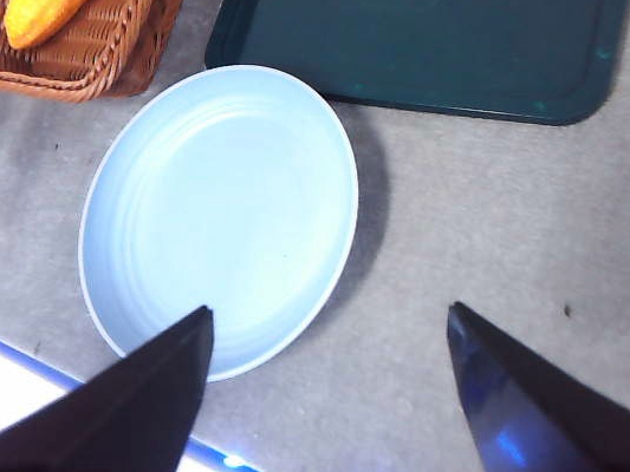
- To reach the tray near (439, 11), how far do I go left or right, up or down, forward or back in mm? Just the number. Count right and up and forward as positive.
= (67, 58, 244)
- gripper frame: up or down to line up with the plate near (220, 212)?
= down
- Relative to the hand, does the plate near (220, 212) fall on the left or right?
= left
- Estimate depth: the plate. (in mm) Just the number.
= 351
